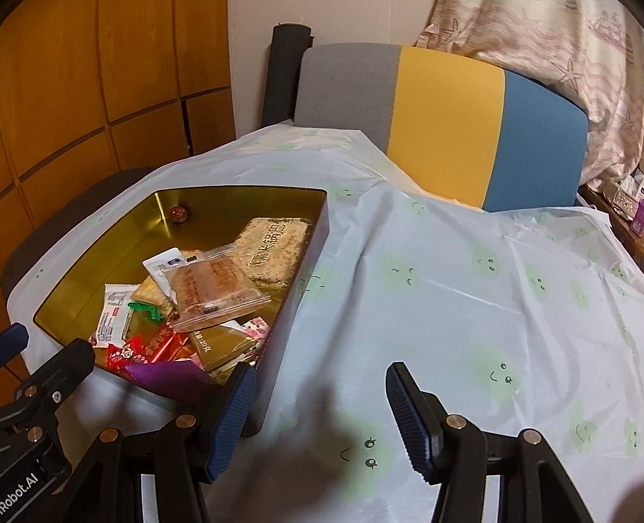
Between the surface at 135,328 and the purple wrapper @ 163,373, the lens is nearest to the purple wrapper @ 163,373.
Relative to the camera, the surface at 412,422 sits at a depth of 7.9 cm.
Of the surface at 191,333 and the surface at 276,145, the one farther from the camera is the surface at 276,145.
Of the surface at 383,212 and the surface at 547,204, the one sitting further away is the surface at 547,204.
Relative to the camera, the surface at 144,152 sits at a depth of 87.9 cm.
